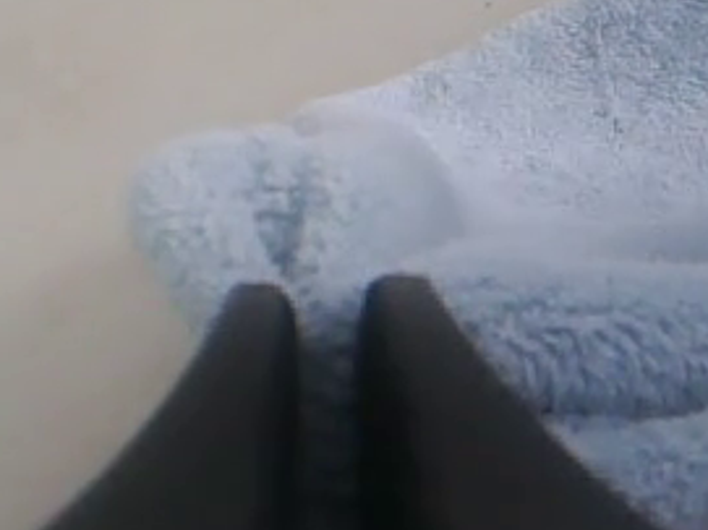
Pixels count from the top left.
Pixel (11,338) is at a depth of 37.4 centimetres.
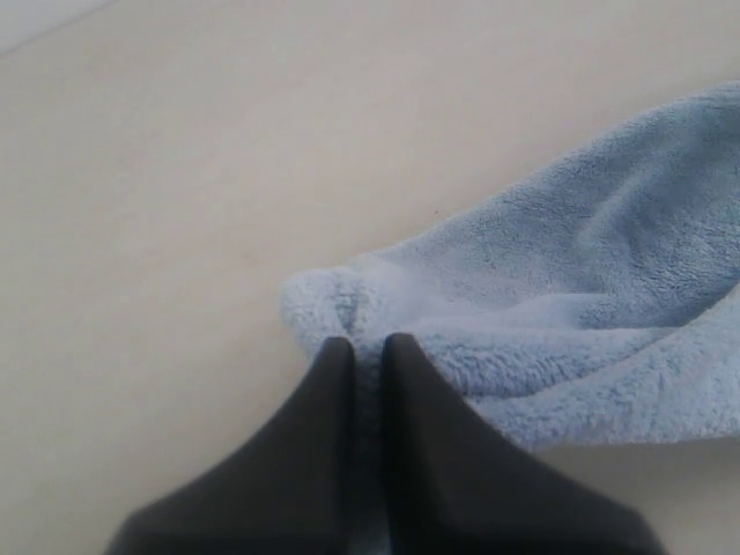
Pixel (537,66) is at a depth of 41.7 centimetres.
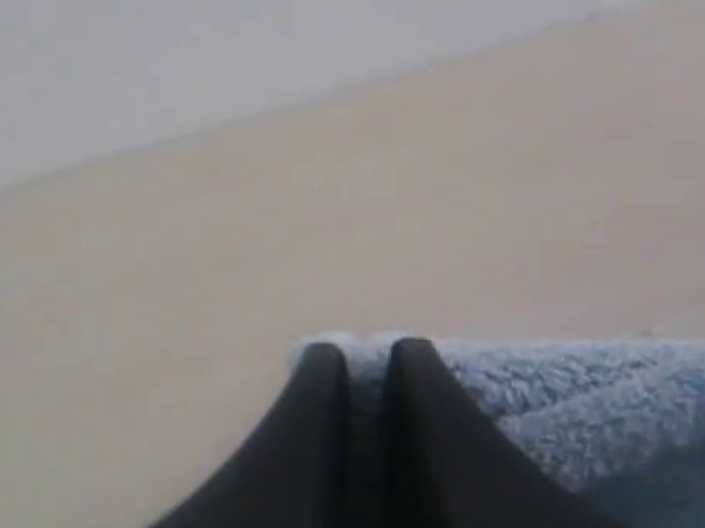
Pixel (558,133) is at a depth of 69.8 centimetres.
